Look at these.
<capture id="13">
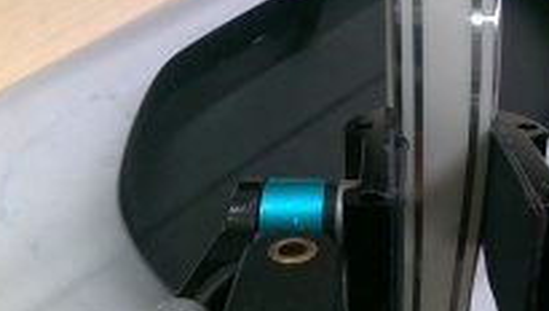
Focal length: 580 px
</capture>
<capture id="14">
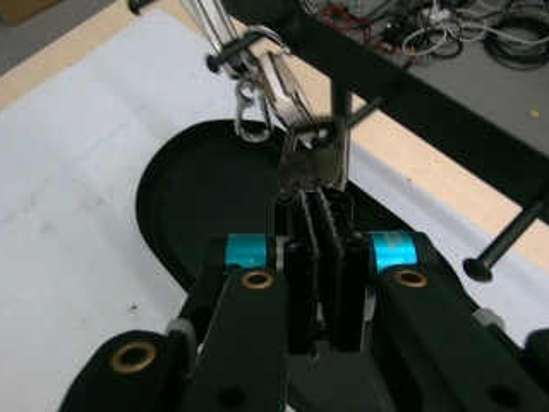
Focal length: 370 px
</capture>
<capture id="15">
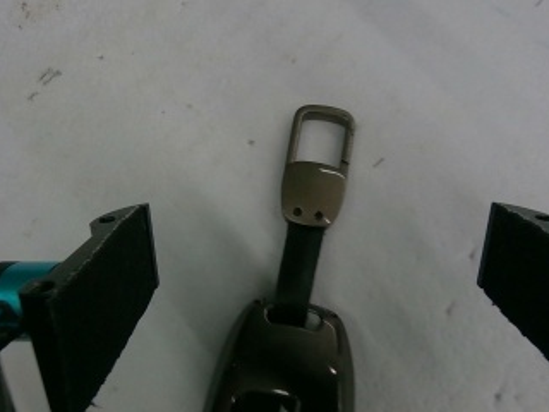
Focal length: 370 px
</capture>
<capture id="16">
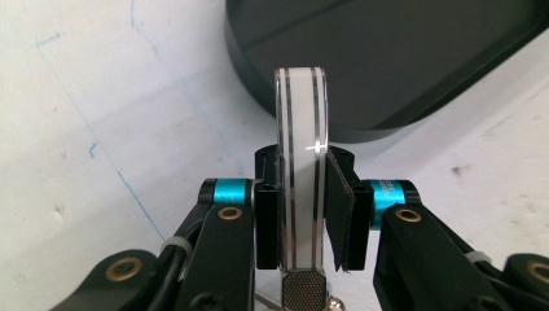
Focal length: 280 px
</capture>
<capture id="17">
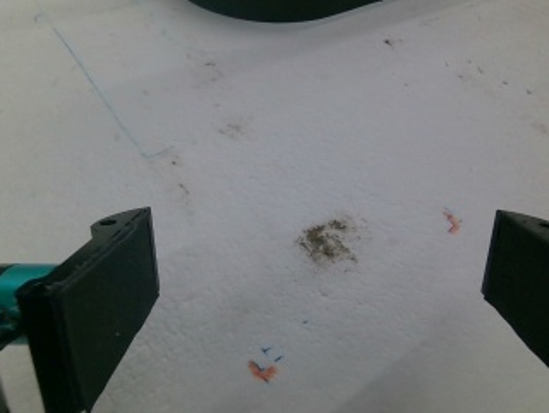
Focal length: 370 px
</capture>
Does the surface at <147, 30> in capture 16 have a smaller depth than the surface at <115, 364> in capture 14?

Nope

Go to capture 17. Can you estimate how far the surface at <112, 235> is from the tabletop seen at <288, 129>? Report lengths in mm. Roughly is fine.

123

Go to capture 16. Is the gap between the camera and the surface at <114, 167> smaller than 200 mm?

Yep

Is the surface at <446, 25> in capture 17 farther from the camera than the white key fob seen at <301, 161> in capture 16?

Yep

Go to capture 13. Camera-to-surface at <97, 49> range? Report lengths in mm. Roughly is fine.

332

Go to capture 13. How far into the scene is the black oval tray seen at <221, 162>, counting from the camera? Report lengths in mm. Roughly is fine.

307

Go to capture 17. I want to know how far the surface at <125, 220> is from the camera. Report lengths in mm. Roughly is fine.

87

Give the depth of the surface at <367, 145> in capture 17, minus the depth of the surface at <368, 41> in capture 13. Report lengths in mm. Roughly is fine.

-159

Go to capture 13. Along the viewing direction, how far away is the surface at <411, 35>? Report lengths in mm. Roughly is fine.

86

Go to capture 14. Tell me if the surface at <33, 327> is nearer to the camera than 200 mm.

Nope

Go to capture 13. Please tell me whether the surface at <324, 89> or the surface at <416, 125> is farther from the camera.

surface at <324, 89>

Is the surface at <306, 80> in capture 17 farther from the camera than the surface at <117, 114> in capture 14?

Nope

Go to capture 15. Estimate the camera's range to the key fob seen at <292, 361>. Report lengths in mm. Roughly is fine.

98

